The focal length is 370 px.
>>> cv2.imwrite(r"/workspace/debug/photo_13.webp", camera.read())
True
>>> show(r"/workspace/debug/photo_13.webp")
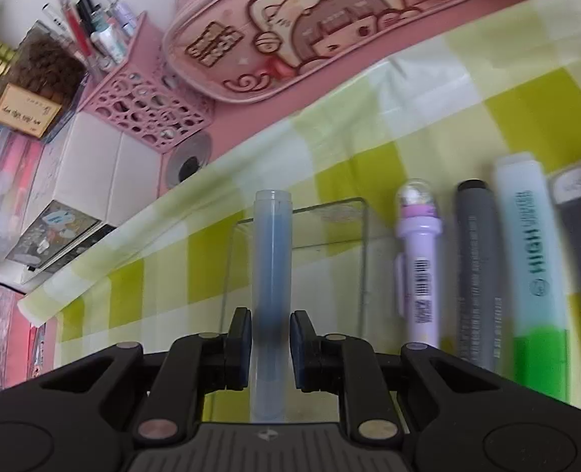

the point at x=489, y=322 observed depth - 133 mm
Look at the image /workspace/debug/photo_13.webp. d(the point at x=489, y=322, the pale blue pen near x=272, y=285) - 88 mm
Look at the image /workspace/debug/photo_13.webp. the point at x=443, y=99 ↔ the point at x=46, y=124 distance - 318 mm
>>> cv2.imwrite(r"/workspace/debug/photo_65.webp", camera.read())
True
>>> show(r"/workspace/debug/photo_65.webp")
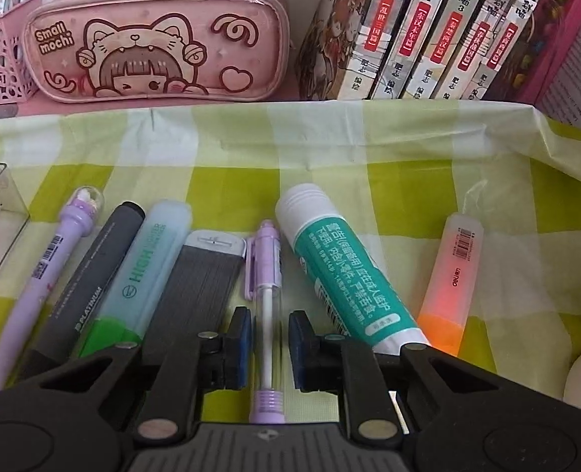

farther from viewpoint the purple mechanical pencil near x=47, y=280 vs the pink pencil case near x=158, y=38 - The pink pencil case
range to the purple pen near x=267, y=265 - 177 mm
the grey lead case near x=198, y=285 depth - 176 mm
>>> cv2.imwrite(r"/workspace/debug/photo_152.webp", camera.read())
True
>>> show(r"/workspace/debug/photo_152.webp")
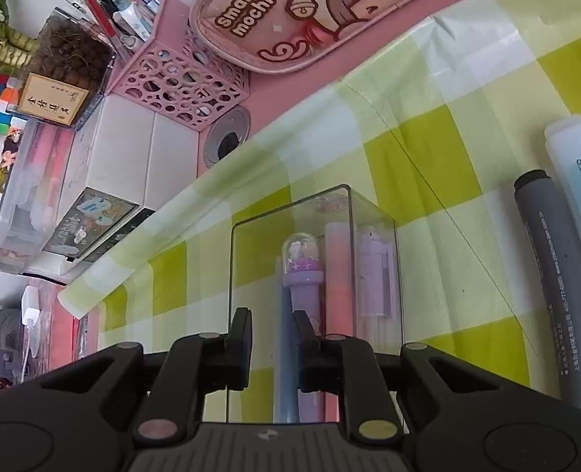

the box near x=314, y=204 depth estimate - 166 mm
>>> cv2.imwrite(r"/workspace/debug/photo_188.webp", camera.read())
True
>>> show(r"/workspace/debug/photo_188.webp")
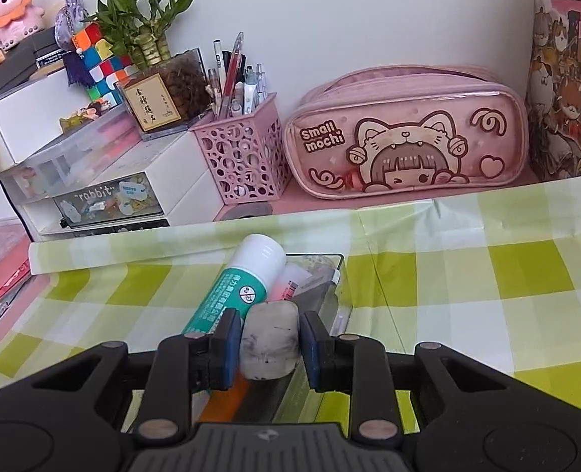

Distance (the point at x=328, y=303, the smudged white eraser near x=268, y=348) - 89 mm
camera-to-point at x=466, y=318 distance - 211 mm
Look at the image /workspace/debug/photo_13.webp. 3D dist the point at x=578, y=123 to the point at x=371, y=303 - 142 mm
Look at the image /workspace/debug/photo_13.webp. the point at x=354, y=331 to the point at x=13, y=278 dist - 403 mm
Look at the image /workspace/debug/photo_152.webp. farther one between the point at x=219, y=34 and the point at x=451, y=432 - The point at x=219, y=34
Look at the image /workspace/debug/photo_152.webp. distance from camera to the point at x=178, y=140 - 315 mm
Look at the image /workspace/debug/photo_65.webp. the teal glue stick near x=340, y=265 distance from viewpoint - 157 mm
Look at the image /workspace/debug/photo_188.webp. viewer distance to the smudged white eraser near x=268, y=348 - 131 mm
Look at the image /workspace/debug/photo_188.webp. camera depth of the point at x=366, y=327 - 229 mm
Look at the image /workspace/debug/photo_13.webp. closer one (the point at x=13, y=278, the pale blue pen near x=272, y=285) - The pale blue pen near x=272, y=285
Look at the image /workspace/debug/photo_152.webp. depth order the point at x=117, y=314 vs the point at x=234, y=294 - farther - The point at x=117, y=314
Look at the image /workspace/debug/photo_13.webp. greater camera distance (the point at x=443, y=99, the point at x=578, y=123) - The point at x=443, y=99
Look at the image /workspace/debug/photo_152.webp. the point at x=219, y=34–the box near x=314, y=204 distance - 136 mm
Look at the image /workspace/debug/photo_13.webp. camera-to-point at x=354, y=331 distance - 179 mm
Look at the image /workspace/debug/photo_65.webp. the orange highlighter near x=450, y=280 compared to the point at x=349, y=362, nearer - The point at x=349, y=362
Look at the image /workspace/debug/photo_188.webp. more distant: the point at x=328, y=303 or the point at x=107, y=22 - The point at x=107, y=22
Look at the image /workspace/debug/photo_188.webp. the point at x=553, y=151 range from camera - 264 mm
